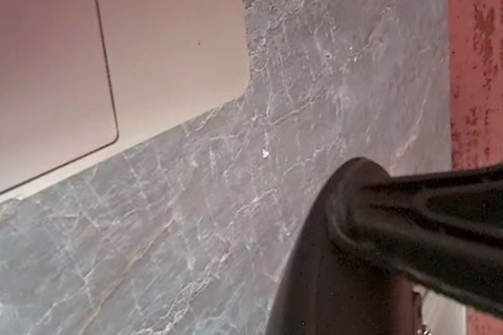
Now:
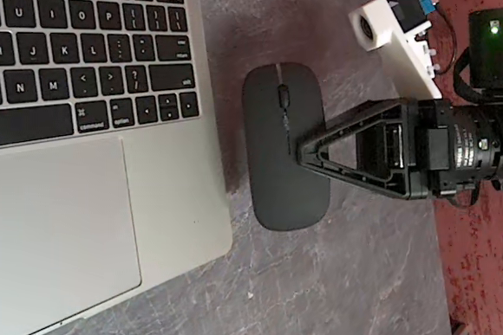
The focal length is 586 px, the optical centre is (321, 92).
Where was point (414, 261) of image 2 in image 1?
[428, 113]
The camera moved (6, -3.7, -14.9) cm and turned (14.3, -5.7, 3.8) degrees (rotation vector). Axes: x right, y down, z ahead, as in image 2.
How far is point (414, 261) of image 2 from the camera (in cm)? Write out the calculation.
Same point in image 1: (428, 113)
Lens distortion: small, but non-square pixels can throw off triangulation
Depth by eye: about 70.2 cm
